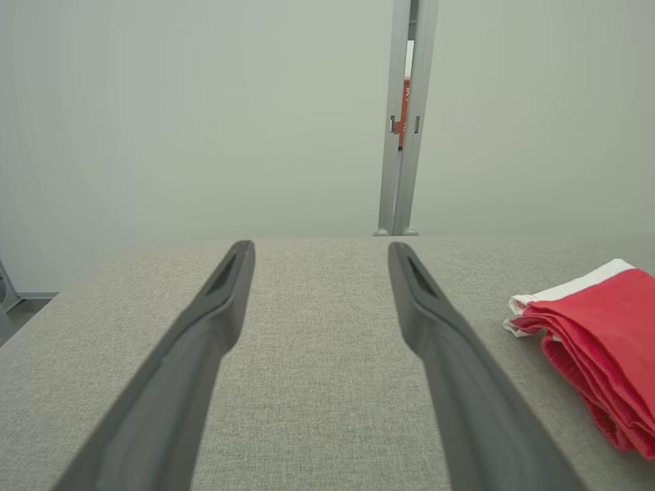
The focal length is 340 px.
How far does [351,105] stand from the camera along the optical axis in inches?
26.51

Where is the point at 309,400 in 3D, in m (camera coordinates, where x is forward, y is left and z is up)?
(0.244, 0.013, -0.113)

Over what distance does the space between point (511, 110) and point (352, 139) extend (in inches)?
13.17

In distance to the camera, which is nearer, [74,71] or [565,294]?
[565,294]

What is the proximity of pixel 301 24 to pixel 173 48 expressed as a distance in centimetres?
24.9

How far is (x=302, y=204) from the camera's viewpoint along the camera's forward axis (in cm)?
76.6

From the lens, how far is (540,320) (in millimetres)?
263

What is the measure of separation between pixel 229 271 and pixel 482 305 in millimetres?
309

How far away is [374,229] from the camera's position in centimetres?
80.9

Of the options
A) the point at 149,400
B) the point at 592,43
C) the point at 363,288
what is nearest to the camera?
the point at 149,400

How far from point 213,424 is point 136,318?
157mm

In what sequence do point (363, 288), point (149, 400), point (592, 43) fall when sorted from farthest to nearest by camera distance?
point (592, 43) > point (363, 288) > point (149, 400)

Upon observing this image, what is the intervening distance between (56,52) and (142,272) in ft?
1.75

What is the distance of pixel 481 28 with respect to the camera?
62.2cm

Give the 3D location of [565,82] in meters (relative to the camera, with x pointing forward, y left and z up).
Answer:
(0.675, -0.486, 0.334)

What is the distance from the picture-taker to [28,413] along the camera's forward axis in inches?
9.25

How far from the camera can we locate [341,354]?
0.28 metres

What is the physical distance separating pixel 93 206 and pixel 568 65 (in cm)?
106.4

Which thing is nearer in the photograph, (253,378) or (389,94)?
(253,378)

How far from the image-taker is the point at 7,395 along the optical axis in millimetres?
250

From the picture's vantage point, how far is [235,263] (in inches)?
3.63

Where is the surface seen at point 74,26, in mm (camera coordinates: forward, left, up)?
(569, 475, 412)

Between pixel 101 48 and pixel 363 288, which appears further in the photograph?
pixel 101 48
